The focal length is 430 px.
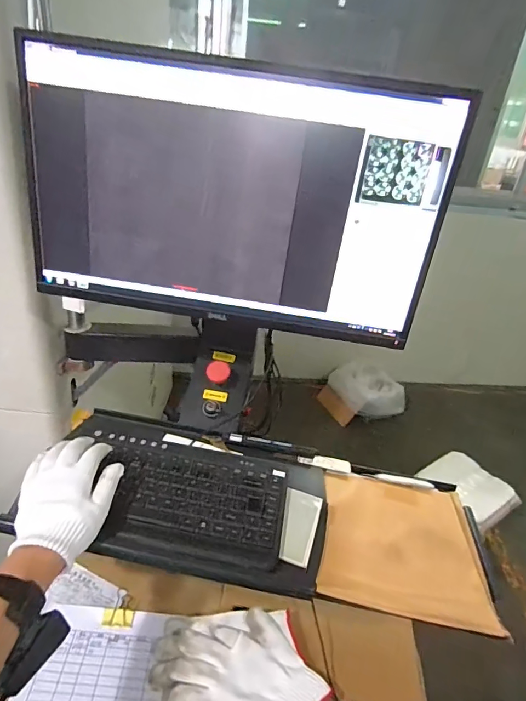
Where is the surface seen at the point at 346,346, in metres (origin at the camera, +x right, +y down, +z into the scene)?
(0.386, -0.019, 1.988)

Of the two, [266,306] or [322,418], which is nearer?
[266,306]

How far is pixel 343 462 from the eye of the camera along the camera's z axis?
0.655m

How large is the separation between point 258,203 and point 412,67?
6.874ft

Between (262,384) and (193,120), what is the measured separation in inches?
17.31

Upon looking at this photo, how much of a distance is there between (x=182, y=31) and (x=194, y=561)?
5.814 feet

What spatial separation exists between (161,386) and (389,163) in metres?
1.257

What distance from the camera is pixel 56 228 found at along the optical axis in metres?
0.587

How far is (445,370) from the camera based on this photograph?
6.847ft

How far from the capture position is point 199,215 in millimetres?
567

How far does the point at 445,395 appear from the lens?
2.233 metres

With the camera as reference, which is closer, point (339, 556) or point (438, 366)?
point (339, 556)

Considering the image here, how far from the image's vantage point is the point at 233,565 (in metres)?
0.485

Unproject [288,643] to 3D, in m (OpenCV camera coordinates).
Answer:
(0.033, 0.385, 0.560)

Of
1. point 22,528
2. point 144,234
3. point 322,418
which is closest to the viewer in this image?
point 22,528

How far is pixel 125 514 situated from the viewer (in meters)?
0.500

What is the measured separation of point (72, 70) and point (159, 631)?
0.737m

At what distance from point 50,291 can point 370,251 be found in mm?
468

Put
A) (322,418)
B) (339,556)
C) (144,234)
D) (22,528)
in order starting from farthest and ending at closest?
1. (322,418)
2. (144,234)
3. (339,556)
4. (22,528)

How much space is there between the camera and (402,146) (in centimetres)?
51.6

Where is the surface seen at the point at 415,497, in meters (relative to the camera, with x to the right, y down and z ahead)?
(0.222, 0.213, 0.625)

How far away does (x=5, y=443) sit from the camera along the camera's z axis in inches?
43.13
